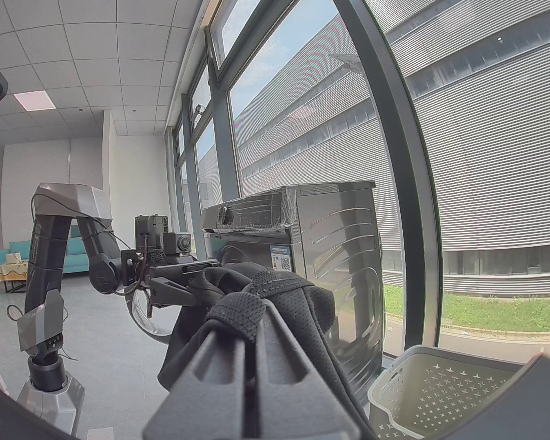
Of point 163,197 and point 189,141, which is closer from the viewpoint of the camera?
point 189,141

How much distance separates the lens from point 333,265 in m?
0.533

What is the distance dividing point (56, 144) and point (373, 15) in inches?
222.55

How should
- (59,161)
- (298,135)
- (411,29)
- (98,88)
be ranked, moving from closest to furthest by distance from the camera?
1. (411,29)
2. (298,135)
3. (98,88)
4. (59,161)

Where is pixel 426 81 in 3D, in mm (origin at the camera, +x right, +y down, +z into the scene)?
(528, -439, 541)

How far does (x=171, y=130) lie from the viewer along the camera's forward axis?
408.1cm

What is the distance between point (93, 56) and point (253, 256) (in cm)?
317.0

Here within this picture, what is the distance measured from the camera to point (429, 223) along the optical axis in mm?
596

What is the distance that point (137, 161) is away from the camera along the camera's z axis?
12.840 feet

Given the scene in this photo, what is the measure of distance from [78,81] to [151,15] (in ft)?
5.316

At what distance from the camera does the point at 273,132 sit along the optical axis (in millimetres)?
1353

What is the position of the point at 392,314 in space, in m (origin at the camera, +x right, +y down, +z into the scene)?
(0.452, 0.370, 0.748)

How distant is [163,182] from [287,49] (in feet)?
13.375

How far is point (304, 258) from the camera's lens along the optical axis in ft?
1.572

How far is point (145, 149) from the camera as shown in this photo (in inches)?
157.44

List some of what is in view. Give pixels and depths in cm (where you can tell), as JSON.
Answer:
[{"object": "basket", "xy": [429, 383]}, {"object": "washing machine", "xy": [316, 237], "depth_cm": 50.2}]

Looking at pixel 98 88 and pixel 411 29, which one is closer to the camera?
pixel 411 29

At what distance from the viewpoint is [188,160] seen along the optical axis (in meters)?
3.166
